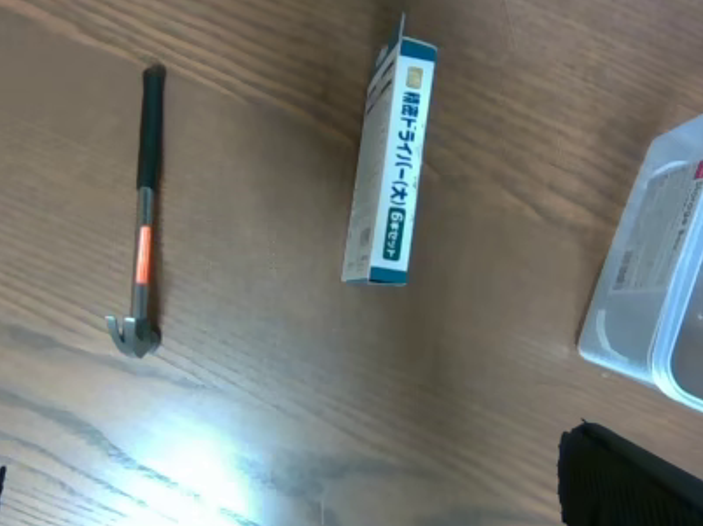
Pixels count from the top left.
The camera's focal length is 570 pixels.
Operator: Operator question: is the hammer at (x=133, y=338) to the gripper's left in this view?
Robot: Yes.
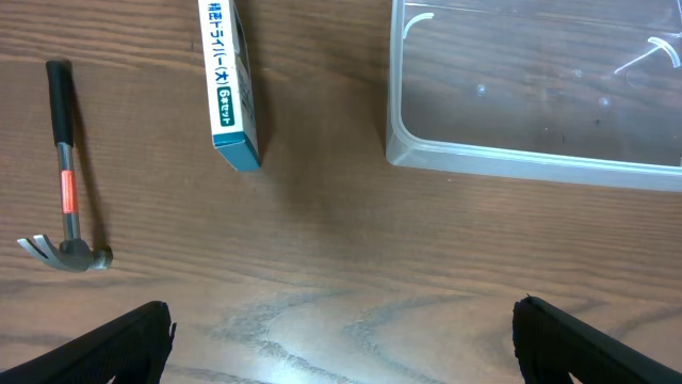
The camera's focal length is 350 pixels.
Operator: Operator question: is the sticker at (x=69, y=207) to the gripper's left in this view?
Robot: Yes.
